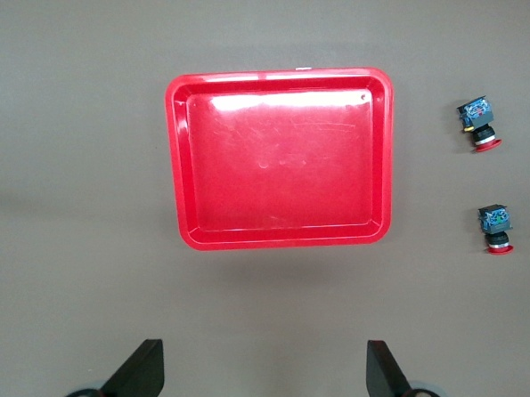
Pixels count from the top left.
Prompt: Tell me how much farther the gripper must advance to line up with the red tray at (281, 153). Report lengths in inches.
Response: 15.4 in

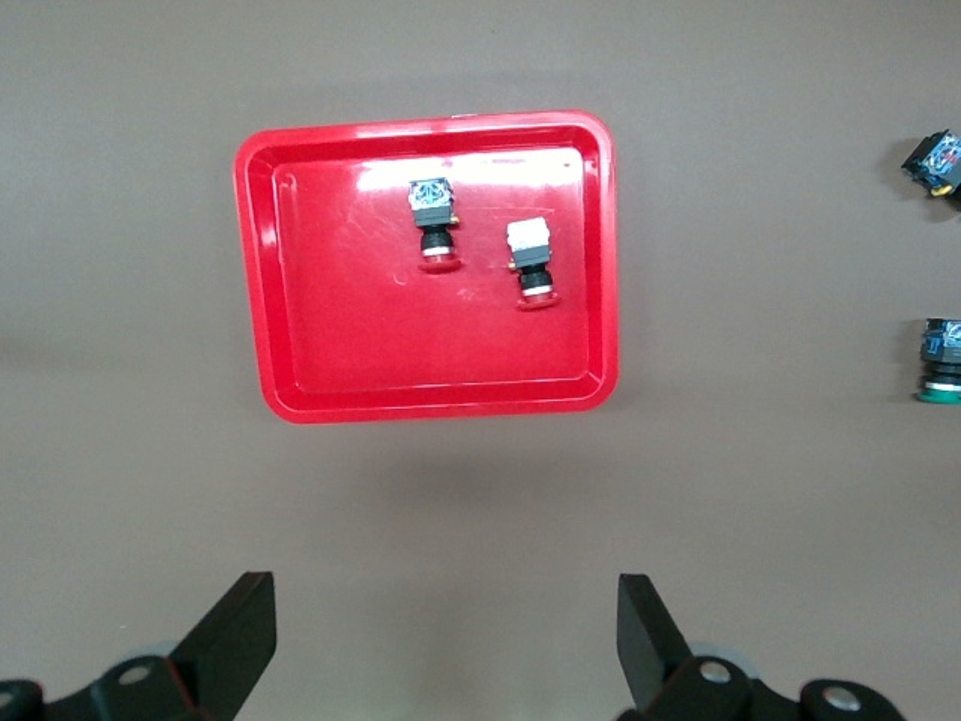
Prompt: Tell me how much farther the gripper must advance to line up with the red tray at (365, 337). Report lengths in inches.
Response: 15.8 in

